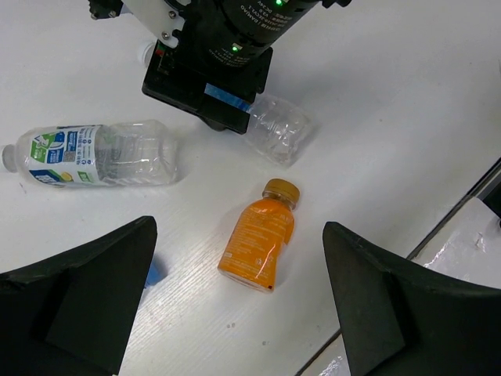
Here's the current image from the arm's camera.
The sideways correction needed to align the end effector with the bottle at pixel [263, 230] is 1.8cm to the right.
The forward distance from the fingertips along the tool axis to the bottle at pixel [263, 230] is 8.1cm.
